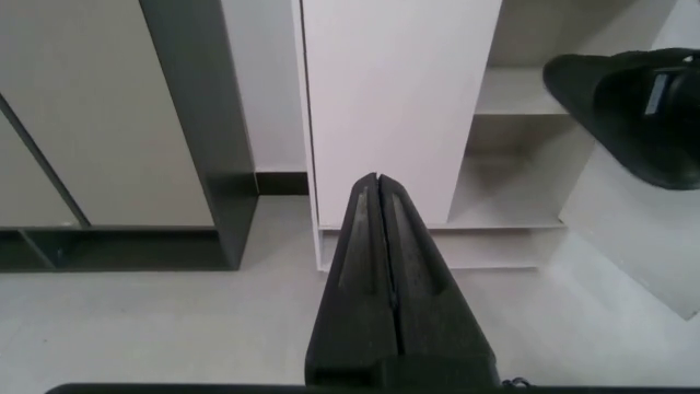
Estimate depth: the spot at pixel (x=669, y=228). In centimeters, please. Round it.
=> Around 48cm.
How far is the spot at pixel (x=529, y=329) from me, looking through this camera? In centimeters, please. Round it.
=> Around 62cm.
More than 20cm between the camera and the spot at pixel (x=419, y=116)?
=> Yep.
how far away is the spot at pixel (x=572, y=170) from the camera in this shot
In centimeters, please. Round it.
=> Around 60cm.
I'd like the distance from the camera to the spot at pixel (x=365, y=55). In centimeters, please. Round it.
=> Around 44cm.
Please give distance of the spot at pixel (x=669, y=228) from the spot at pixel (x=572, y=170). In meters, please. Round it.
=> Around 0.16m.
